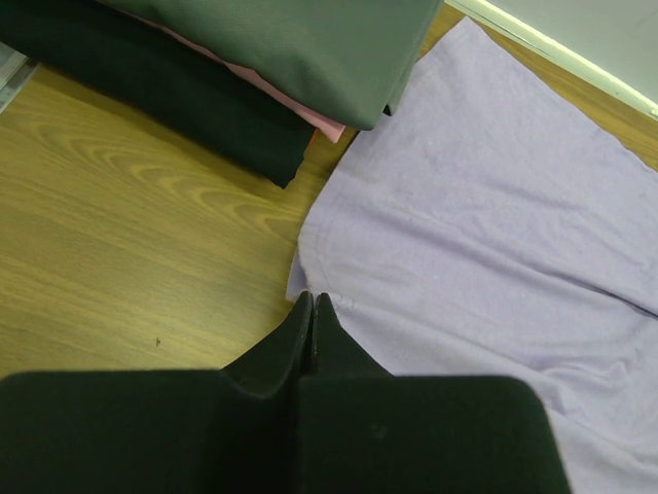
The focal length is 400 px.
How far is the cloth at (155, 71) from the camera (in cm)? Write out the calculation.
Physical span ≈ 4.9 cm
Opposite edges: (138, 106), (172, 39)
Span in pixels = √((172 - 138)² + (106 - 39)²) = 75 px
Distance = focal length · physical span / span in pixels = 400 · 4.9 / 75 = 26.1 cm
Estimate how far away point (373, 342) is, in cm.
29.2
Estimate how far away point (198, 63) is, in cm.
26.3
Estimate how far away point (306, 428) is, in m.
0.030
